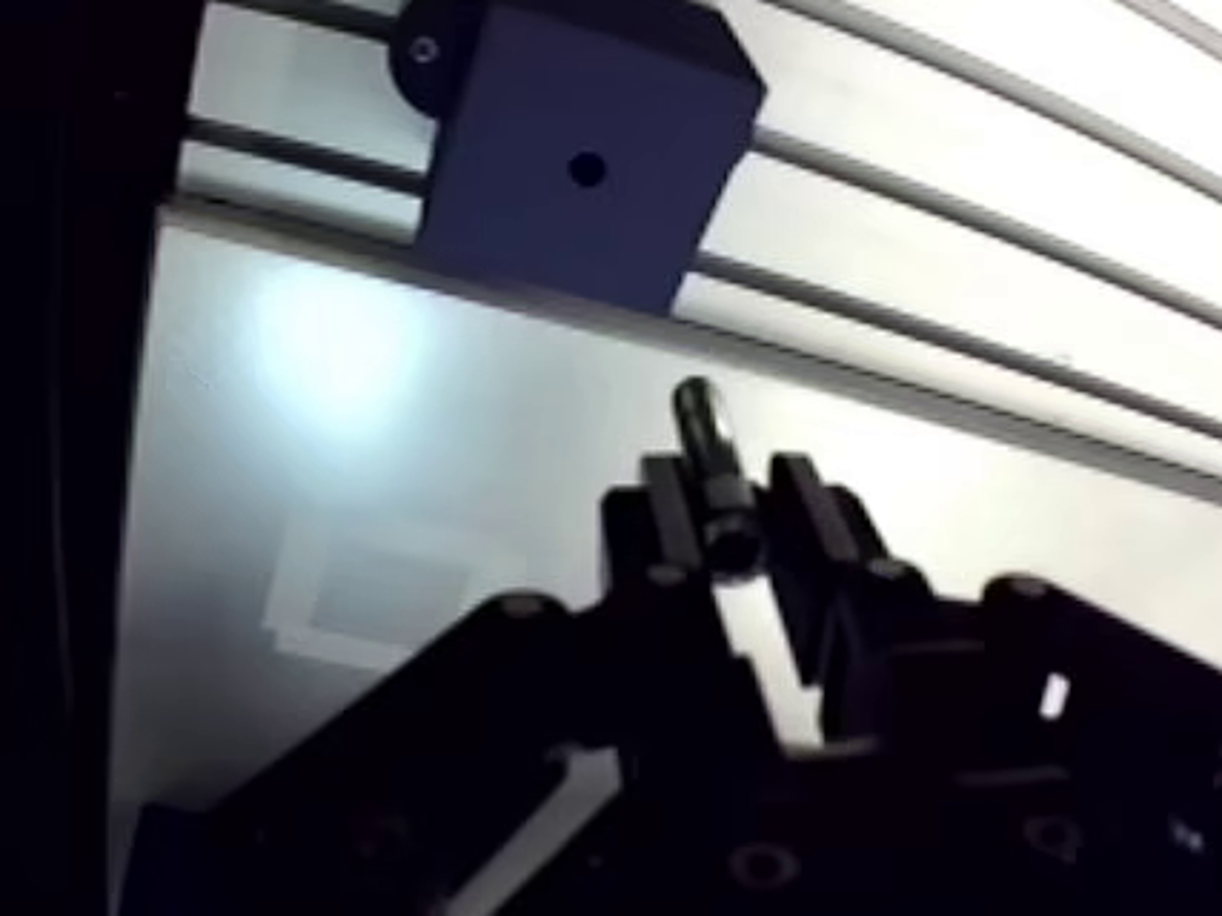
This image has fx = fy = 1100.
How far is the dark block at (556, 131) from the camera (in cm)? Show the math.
Physical span ≈ 7.3 cm
Edge pixels: (458, 101), (723, 183)
Span in pixels = √((723 - 458)² + (183 - 101)²) = 277 px
Depth = focal length · physical span / span in pixels = 1100 · 7.3 / 277 = 29.0 cm
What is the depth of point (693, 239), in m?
0.298
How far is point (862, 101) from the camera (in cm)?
34.5
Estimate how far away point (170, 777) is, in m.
0.542
